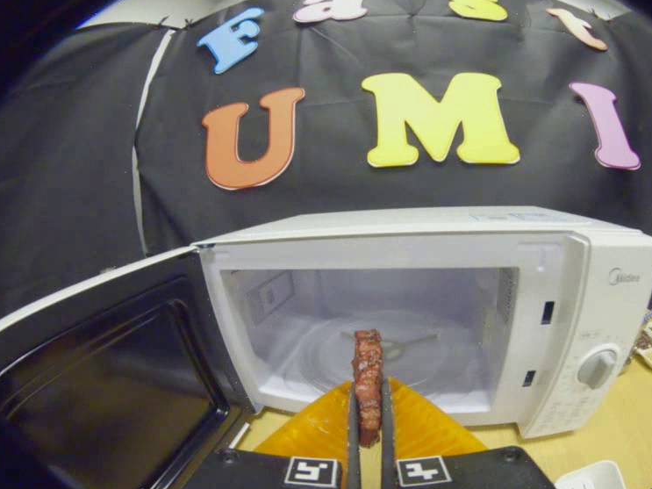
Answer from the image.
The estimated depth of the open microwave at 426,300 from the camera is 0.47 m.
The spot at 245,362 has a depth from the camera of 0.31 m.
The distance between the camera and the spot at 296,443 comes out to 0.08 m.
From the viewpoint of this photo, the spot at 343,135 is 0.65 m away.
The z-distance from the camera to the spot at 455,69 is 0.55 m.
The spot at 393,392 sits 0.12 m from the camera.
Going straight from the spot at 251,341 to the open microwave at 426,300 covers 0.31 m.
